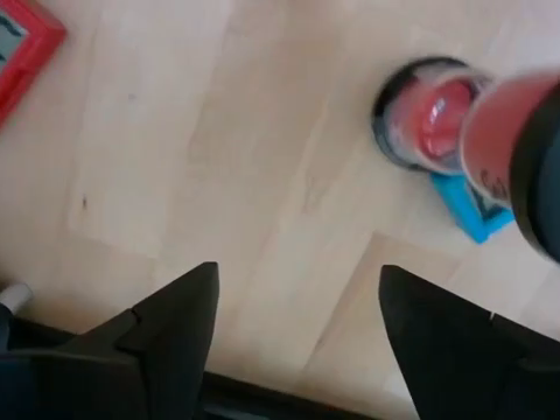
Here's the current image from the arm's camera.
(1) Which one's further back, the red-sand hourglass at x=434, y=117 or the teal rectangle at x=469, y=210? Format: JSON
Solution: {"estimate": "teal rectangle"}
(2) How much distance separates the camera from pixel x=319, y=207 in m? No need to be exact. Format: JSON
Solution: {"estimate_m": 0.18}
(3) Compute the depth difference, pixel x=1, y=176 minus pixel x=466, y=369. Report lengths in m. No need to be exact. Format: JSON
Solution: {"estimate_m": 0.09}
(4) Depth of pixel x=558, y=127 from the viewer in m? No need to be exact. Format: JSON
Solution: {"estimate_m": 0.07}
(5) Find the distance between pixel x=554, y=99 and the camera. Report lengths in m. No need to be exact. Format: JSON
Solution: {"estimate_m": 0.07}
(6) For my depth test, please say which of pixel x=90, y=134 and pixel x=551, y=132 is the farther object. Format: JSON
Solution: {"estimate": "pixel x=90, y=134"}
